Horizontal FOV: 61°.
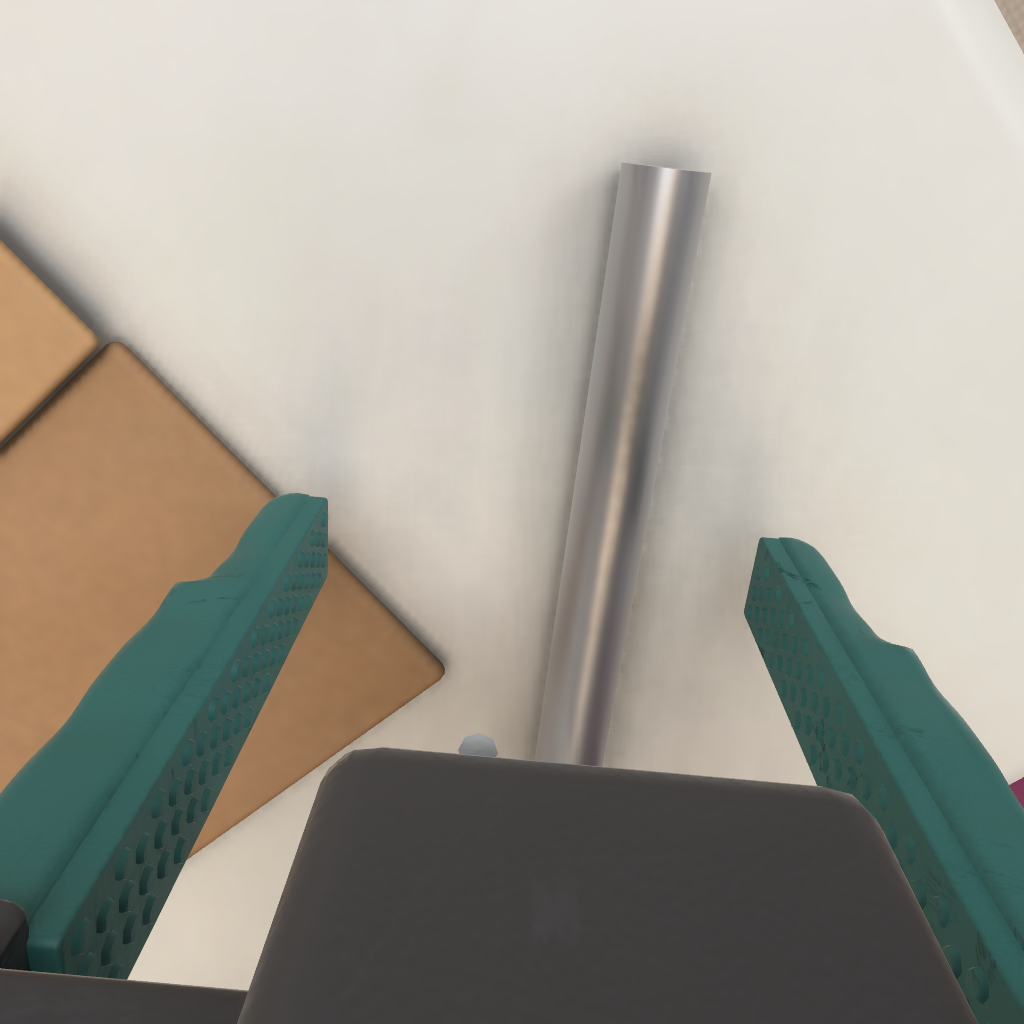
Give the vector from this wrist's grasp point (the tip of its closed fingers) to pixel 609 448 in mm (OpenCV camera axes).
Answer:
(13, -20, -2)

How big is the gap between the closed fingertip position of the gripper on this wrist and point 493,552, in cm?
2.5

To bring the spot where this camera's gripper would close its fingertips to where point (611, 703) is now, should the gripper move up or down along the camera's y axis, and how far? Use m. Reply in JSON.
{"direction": "down", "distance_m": 0.033}

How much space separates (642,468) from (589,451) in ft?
0.035

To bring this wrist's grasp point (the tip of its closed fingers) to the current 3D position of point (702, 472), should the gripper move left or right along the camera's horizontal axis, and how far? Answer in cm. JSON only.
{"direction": "right", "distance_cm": 3.5}

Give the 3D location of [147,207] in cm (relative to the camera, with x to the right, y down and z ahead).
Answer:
(-6.9, -5.8, 16.6)

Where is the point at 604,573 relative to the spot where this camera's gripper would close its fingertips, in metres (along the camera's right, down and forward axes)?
(0.013, 0.004, 0.007)

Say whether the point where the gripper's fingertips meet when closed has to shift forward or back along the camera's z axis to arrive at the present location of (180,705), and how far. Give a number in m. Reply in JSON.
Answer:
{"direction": "back", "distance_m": 0.065}

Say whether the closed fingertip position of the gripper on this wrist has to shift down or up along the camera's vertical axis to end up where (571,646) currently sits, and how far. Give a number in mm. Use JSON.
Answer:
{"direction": "down", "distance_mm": 20}

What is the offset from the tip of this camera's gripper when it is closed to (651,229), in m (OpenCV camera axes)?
(0.019, -0.057, -0.018)

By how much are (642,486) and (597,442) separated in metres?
0.012

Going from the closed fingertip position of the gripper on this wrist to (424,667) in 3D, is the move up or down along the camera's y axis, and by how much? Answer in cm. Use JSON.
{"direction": "down", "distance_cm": 2.7}

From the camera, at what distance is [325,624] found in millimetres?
195

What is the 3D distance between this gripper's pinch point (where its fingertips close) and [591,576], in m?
0.014

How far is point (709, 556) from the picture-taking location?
191 mm

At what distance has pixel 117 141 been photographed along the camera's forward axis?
16.1 cm

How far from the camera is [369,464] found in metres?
0.185

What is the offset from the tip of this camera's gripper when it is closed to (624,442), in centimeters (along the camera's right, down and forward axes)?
(1.6, -2.1, -0.4)

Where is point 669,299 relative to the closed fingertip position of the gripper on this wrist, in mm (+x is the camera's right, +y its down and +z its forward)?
(23, -46, -13)

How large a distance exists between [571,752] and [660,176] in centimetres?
11.9
